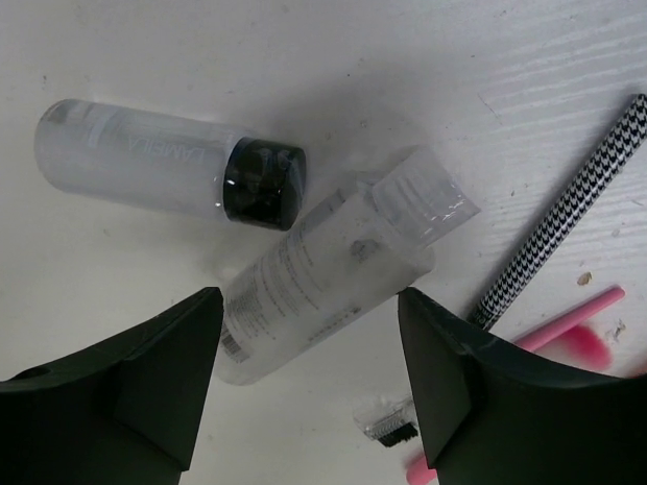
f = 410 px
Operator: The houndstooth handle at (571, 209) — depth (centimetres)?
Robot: ~13.3 cm
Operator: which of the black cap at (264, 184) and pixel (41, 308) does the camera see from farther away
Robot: pixel (41, 308)
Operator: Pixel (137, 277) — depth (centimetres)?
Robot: ~20.3 cm
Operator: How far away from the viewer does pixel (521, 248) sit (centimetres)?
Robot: ~14.8 cm
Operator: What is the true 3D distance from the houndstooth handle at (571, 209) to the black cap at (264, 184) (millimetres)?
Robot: ~100 mm
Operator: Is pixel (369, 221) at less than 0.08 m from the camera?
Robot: nope
